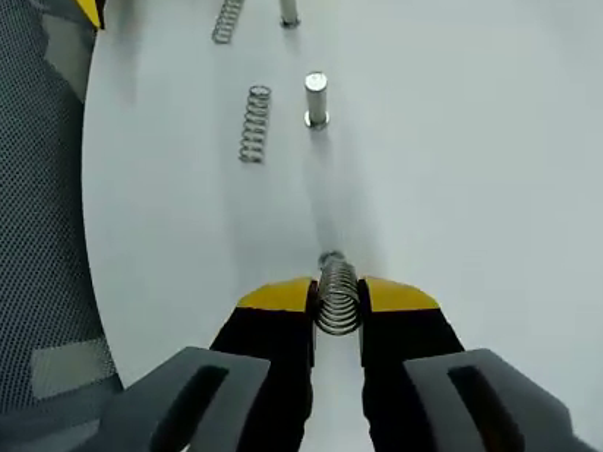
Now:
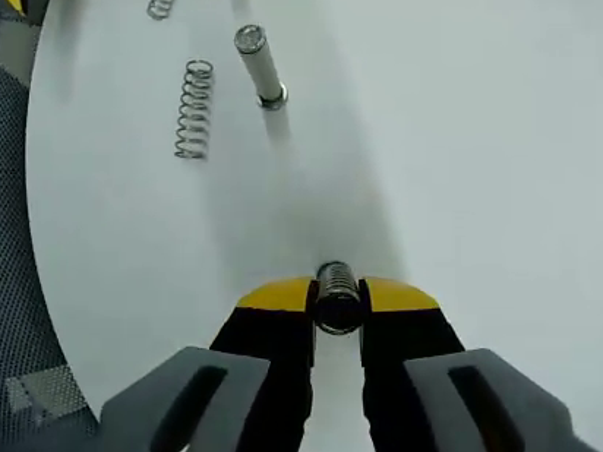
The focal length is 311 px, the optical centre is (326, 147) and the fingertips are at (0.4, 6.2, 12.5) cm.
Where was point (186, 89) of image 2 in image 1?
[249, 109]
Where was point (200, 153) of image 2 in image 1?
[259, 159]
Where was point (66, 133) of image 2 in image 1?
[128, 134]
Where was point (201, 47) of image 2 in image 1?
[257, 73]
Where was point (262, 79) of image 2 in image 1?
[313, 105]
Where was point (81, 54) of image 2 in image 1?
[141, 67]
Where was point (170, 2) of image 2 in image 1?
[230, 30]
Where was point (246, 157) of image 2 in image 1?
[295, 166]
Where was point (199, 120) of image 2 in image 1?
[260, 133]
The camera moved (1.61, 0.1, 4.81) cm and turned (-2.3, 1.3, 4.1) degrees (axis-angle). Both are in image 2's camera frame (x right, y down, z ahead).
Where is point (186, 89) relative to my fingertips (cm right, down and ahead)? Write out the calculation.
Match in image 1: (249, 109)
Lens distortion: too large to triangulate
Estimated depth ≈ 16.1 cm
Right of the camera ≈ -7.9 cm
Down from the camera ≈ -3.2 cm
Offset = (right, down, depth) − fingertips = (-7.9, -3.2, 16.1) − (0.4, 6.2, 12.5) = (-8.3, -9.4, 3.6) cm
Between the fingers? no
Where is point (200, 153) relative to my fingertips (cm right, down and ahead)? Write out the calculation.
Match in image 1: (259, 159)
Lens distortion: too large to triangulate
Estimated depth ≈ 15.2 cm
Right of the camera ≈ -6.5 cm
Down from the camera ≈ 0.3 cm
Offset = (right, down, depth) − fingertips = (-6.5, 0.3, 15.2) − (0.4, 6.2, 12.5) = (-6.9, -5.9, 2.7) cm
Between the fingers? no
